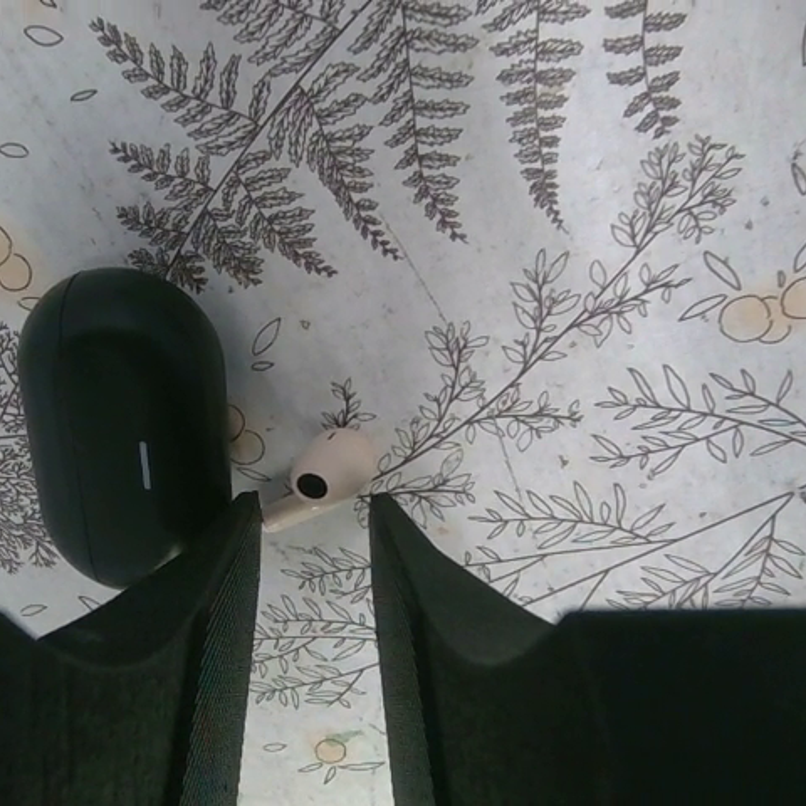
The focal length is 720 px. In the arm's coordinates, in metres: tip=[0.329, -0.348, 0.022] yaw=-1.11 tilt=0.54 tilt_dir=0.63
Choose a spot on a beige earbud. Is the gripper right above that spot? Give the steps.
Beige earbud: at (333, 469)
Where the gripper would land: (321, 491)
Offset right in the image ≈ 0.003 m
Offset up in the image ≈ 0.005 m
Image right, in the arm's axes = (cos(yaw), sin(yaw)) = (cos(-1.11), sin(-1.11)) = (0.445, -0.896)
Image up, in the arm's axes = (-sin(yaw), cos(yaw)) = (0.896, 0.445)
Move = offset right × image right + offset up × image up = 0.003 × (0.445, -0.896) + 0.005 × (0.896, 0.445) = (0.006, 0.000) m
New position = tip + move = (0.329, -0.348) + (0.006, 0.000) = (0.335, -0.348) m
Distance to move = √(0.006² + 0.000²) = 0.006 m
Lined up (within 0.02 m)? 0.006 < 0.02, so yes
